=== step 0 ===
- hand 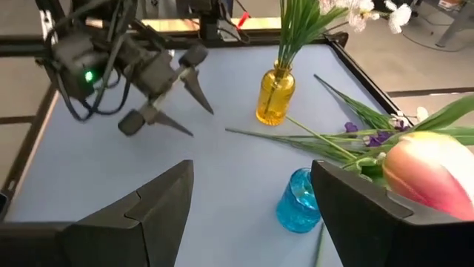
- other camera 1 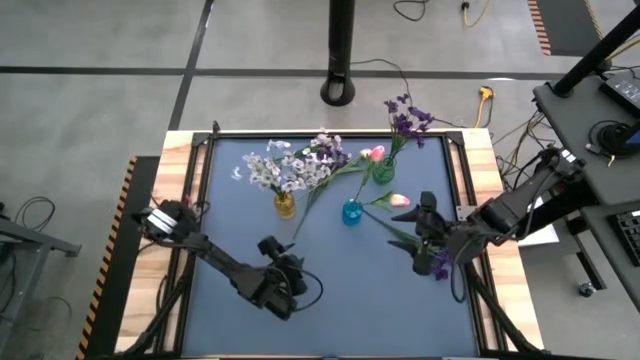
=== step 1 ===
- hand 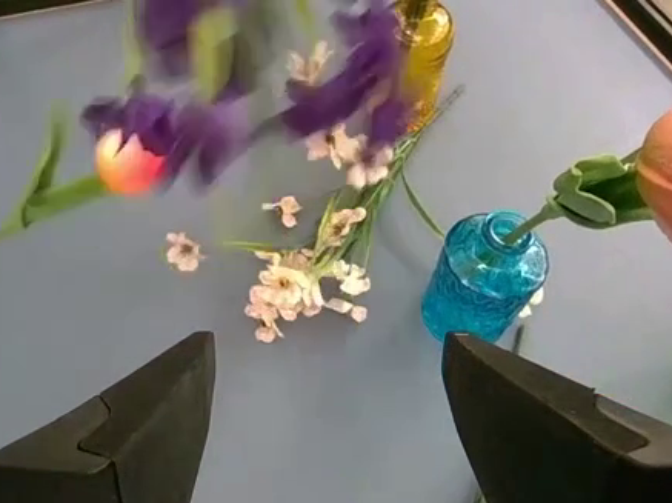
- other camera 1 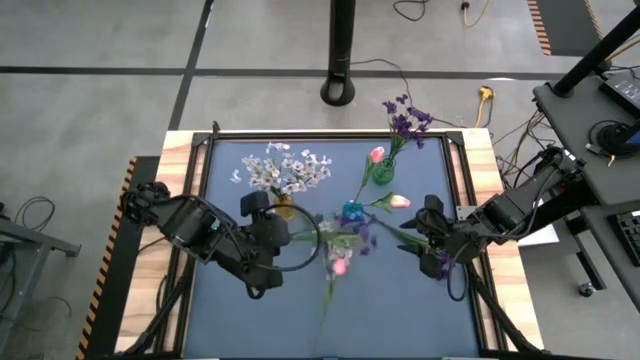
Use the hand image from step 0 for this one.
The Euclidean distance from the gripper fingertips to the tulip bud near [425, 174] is 6 centimeters.
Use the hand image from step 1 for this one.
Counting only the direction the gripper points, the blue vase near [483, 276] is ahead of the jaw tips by 18 centimeters.
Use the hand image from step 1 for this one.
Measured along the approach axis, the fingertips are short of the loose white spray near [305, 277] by 24 centimeters.
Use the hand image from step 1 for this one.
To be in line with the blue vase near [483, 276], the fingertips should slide 10 centimeters right.
